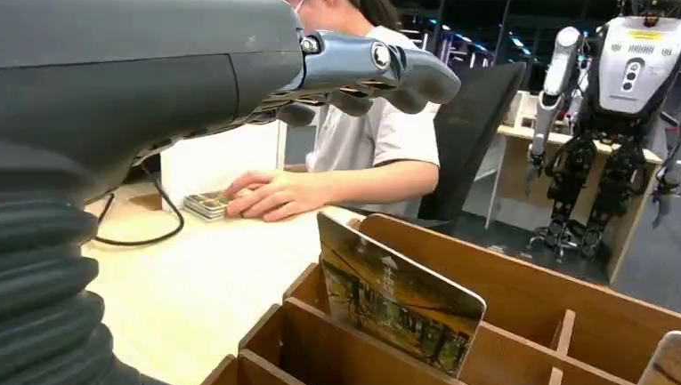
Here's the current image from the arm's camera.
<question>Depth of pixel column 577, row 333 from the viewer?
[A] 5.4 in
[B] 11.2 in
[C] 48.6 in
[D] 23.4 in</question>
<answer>[A]</answer>
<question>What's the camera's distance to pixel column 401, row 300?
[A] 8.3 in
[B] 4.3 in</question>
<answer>[B]</answer>
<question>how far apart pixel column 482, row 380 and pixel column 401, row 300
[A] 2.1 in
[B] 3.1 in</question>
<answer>[A]</answer>
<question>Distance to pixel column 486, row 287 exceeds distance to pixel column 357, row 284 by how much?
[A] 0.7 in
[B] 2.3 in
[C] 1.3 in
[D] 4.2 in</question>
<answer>[C]</answer>
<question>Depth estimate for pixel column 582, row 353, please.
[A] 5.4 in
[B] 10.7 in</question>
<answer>[A]</answer>
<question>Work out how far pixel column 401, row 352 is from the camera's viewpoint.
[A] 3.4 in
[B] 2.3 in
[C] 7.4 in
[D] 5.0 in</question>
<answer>[D]</answer>
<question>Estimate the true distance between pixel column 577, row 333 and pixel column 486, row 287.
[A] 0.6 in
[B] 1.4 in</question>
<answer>[B]</answer>
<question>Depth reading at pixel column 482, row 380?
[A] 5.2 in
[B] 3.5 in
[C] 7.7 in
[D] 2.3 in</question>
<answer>[A]</answer>
